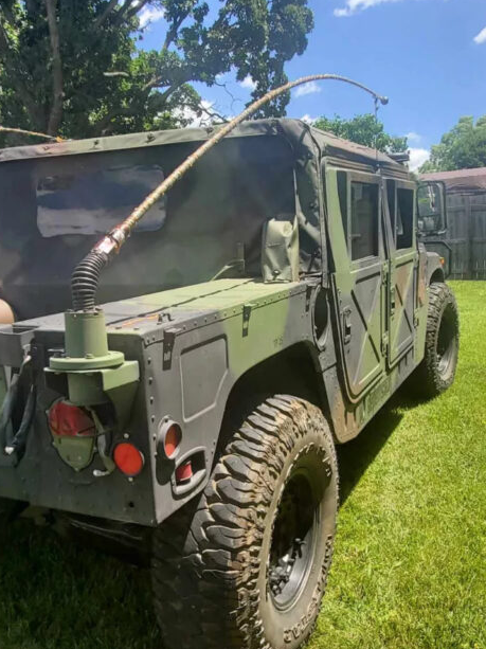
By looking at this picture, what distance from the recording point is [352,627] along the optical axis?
108 inches

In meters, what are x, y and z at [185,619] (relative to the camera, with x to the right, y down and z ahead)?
(-0.19, 0.96, 2.15)

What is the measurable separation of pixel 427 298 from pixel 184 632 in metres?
3.90

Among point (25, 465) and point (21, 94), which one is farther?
point (21, 94)

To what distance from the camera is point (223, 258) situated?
3288 millimetres

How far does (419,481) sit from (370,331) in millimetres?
1127

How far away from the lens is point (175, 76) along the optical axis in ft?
58.4

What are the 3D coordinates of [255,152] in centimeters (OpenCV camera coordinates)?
(6, -80, 326)

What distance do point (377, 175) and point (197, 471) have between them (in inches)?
103

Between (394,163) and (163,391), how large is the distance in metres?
3.28

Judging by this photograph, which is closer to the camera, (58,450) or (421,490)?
(58,450)

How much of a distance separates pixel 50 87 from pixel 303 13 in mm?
12031

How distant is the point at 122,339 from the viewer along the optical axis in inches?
71.0

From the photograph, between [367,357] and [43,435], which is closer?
[43,435]

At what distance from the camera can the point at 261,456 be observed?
228cm

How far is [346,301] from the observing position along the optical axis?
3341mm

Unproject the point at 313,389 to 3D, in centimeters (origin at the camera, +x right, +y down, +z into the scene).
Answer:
(32, 30, 307)

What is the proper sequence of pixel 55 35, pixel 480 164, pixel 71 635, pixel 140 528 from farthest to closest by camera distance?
1. pixel 480 164
2. pixel 55 35
3. pixel 71 635
4. pixel 140 528

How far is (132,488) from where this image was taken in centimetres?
184

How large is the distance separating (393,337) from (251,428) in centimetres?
220

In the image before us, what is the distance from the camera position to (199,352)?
6.68 ft

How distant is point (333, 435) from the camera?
322 centimetres

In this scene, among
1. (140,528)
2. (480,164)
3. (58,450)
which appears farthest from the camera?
(480,164)
